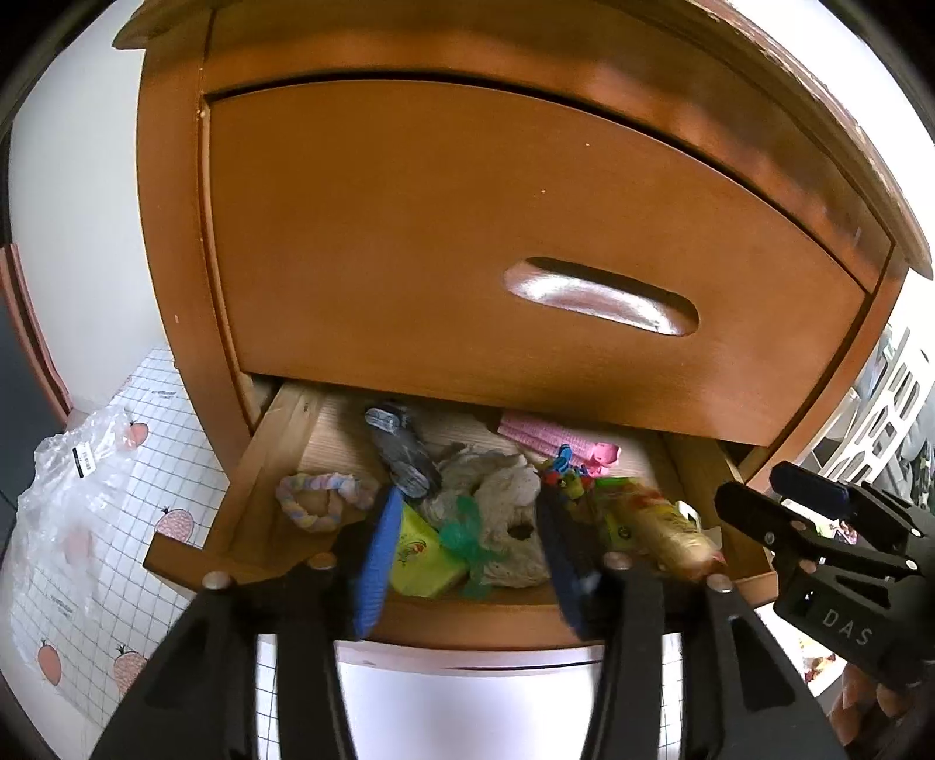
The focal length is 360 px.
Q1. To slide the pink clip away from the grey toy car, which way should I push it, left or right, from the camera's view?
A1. right

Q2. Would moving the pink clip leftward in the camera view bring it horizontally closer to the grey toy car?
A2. yes

